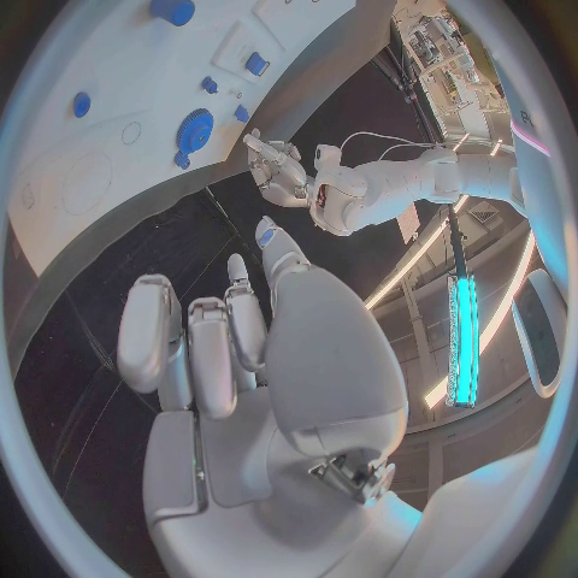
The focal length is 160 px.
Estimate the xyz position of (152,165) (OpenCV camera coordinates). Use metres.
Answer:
(-0.188, -0.141, 0.161)

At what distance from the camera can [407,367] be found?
7.272 feet

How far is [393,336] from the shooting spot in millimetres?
2517

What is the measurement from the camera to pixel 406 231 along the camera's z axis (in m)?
1.024

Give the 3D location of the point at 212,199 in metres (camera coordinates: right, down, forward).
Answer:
(-0.434, -0.436, 0.880)

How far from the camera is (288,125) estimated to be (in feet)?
1.567

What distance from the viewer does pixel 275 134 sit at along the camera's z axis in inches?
18.16

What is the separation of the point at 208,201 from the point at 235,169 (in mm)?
524

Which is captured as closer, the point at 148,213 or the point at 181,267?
the point at 148,213

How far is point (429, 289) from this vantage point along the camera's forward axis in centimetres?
231.3

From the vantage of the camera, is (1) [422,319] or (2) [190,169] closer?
(2) [190,169]

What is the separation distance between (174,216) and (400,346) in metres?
3.387

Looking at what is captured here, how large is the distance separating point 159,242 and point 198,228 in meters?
0.234

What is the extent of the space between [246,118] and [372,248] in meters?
1.123

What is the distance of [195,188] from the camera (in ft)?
1.109

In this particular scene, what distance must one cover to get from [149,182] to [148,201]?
42 mm

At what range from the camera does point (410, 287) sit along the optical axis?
2.364 metres

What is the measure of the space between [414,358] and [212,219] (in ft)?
10.542

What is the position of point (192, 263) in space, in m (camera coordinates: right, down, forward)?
(-0.513, -0.114, 0.823)

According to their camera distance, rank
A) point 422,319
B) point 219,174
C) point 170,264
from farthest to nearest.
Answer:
point 422,319 > point 170,264 > point 219,174

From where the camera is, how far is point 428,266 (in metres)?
2.370

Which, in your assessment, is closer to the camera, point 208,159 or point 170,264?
point 208,159

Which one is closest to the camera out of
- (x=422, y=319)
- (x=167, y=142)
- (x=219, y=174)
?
(x=167, y=142)
